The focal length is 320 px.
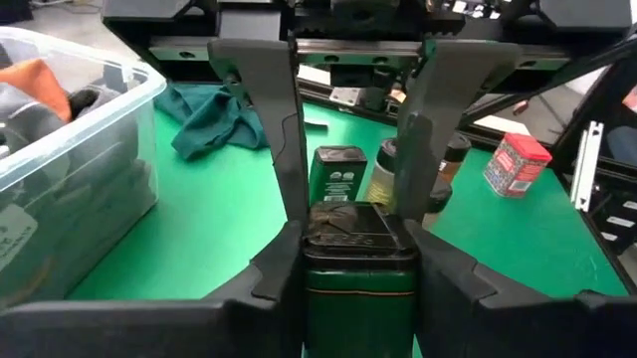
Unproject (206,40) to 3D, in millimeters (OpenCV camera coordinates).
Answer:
(-46, -57, 129)

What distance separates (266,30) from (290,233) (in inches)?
2.81

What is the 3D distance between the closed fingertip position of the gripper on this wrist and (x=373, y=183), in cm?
28.1

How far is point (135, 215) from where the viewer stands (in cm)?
34.4

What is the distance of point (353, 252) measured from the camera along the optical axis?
3.23 inches

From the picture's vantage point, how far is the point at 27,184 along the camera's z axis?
8.00 inches

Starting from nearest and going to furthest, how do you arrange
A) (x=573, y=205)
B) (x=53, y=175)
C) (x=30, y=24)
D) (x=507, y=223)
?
(x=53, y=175) < (x=507, y=223) < (x=573, y=205) < (x=30, y=24)

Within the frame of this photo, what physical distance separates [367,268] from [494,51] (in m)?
0.082

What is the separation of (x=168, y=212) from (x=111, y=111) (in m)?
0.159

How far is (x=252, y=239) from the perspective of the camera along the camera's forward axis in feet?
1.186

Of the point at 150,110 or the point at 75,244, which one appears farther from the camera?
the point at 150,110

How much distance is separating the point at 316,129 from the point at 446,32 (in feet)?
1.495

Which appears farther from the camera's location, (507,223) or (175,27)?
(507,223)

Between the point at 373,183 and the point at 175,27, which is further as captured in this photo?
the point at 373,183

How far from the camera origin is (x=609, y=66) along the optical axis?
1.669ft

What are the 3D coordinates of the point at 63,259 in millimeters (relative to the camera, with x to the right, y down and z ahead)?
(-209, 62, 258)

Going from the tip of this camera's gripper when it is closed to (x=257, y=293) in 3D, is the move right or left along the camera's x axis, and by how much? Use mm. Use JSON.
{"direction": "left", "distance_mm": 22}

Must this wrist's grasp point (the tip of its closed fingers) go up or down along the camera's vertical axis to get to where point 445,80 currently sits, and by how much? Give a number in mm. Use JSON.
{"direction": "up", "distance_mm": 55}

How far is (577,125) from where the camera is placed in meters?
0.559

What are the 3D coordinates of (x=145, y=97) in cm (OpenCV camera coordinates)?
(-14.8, -7.1, 26.9)

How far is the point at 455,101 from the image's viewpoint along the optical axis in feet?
0.378

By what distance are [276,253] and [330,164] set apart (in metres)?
0.282

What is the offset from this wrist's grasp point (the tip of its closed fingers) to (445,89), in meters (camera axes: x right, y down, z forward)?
(0.034, -0.052, 0.004)

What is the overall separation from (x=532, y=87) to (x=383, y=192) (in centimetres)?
23.5

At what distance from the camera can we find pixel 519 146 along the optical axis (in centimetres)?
48.1

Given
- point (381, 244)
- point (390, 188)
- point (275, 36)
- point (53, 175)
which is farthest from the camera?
point (390, 188)

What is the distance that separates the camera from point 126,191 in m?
0.314
